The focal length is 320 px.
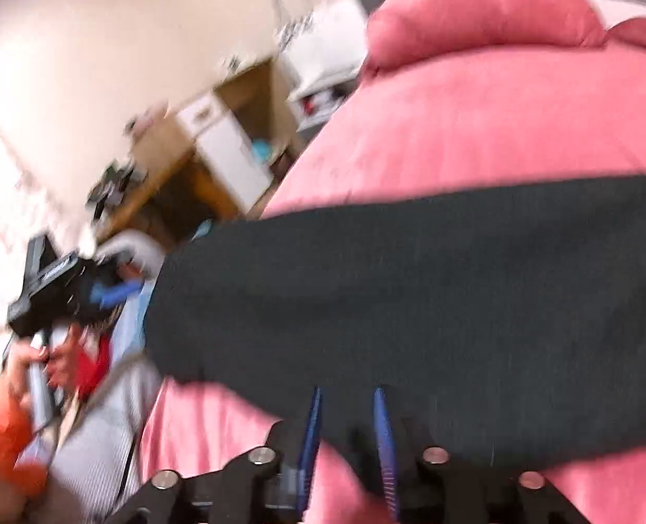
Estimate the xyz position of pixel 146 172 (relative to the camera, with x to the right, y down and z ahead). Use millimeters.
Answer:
(-885, -473, 1397)

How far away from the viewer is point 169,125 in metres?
1.302

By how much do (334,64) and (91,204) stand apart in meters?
1.573

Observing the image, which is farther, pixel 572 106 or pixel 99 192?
pixel 99 192

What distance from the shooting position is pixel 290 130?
7.108ft

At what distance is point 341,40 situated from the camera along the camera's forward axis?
1564mm

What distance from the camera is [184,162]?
1.332 metres

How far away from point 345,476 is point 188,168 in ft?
4.841

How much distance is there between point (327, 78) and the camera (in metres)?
1.656

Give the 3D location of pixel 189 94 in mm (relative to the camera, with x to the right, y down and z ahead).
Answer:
(-939, -1197, 1898)

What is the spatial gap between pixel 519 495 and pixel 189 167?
61.08 inches

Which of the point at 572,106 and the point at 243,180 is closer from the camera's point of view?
the point at 572,106

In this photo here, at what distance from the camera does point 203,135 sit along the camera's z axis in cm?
138.4

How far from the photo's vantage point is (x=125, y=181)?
1342 millimetres

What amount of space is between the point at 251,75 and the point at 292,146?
579mm

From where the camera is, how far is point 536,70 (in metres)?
0.527

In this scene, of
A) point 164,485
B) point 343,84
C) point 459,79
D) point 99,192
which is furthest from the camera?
point 343,84

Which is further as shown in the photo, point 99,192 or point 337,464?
point 99,192

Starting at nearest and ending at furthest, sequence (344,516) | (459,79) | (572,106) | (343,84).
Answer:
(344,516) → (572,106) → (459,79) → (343,84)

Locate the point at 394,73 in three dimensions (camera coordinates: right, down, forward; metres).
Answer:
(0.221, -0.635, 0.918)

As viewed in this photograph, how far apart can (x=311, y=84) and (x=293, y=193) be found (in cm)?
152.4

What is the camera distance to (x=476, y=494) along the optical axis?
0.175 ft

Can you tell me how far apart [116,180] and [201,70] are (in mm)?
1131
